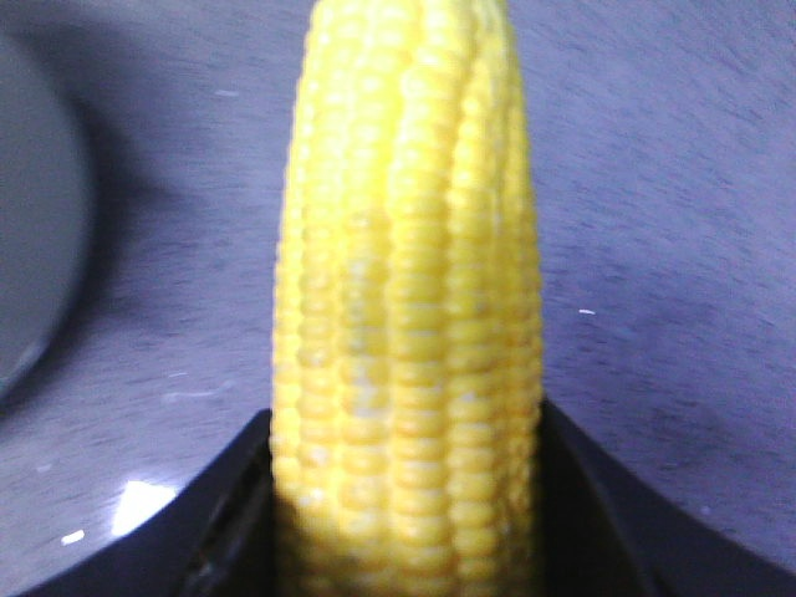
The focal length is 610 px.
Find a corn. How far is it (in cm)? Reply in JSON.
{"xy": [409, 312], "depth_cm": 8.3}
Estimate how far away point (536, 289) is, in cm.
10.0
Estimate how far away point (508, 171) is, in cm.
9.4
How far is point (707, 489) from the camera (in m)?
0.263
